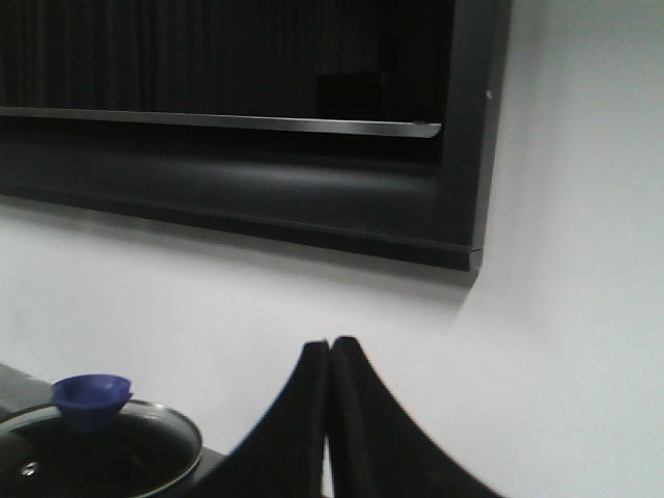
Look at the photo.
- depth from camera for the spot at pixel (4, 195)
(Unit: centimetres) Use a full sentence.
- The distance from the camera to the spot at pixel (4, 195) is 81.5 cm.
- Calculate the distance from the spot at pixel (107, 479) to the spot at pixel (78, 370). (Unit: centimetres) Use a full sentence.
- A string stretched from the spot at pixel (107, 479) to the spot at pixel (78, 370) would measure 48.6 cm.
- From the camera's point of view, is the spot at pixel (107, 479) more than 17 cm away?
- Yes.
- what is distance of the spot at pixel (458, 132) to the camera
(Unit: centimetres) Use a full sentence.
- The camera is separated from the spot at pixel (458, 132) by 45.7 cm.
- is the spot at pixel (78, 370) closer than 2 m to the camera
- Yes.
